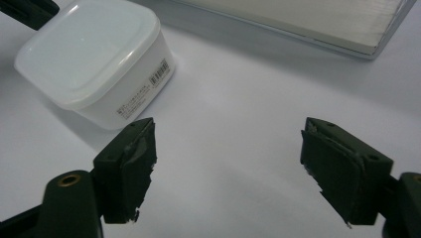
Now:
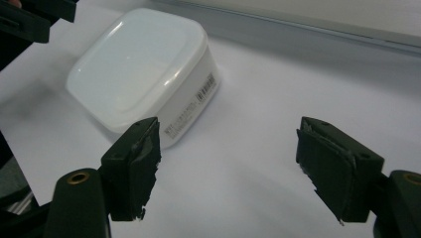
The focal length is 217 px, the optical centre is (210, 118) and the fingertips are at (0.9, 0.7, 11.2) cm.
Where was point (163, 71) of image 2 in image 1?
[115, 54]
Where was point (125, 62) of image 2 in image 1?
[78, 44]
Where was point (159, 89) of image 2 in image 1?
[110, 70]
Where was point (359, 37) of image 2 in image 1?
[295, 34]
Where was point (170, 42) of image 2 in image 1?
[124, 26]
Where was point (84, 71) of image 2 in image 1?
[36, 51]
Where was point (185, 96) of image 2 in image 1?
[137, 78]
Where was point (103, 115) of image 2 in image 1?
[54, 93]
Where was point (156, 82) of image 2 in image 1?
[108, 63]
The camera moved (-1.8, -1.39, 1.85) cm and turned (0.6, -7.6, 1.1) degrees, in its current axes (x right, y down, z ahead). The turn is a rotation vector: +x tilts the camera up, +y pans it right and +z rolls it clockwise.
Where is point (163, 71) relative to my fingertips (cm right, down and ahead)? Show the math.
Match in image 1: (115, 54)
Lens distortion: small
Corrected for the turn = (115, 54) rotated by (-0.6, 7.6, -1.1) degrees = (147, 61)
Disparity in x = 147 - 163 = -16 px
Pixels from centre = 147 - 210 = -63 px
Depth = (focal length * move right - pixels from centre * move ahead) / disparity = (217 * (-1.8) - (-63) * 1.85) / (-16) = (-390.6 - (-116.55)) / (-16) = -274.05 / (-16) = 17.1 cm
Right of the camera = (x - centre x) * depth / focal length = (163 - 210) * 17.1 / 217 = -3.7 cm
Down from the camera = (y - centre y) * depth / focal length = (71 - 118) * 17.1 / 217 = -3.7 cm
Offset = (right, down, depth) - fingertips = (-3.7, -3.7, 17.1) - (0.9, 0.7, 11.2) = (-4.6, -4.4, 5.9) cm
Is that point where the fingertips would close? no
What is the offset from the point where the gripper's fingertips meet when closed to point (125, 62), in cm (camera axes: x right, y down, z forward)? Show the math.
Match in image 1: (78, 44)
Lens distortion: small, but the shift is too small to rely on once the turn is undone
Depth ~ 19.0 cm
Right of the camera = (x - centre x) * depth / focal length = (125 - 210) * 19.0 / 217 = -7.4 cm
Down from the camera = (y - centre y) * depth / focal length = (62 - 118) * 19.0 / 217 = -4.9 cm
Offset = (right, down, depth) - fingertips = (-7.4, -4.9, 19.0) - (0.9, 0.7, 11.2) = (-8.3, -5.6, 7.8) cm
Is that point where the fingertips would close? no
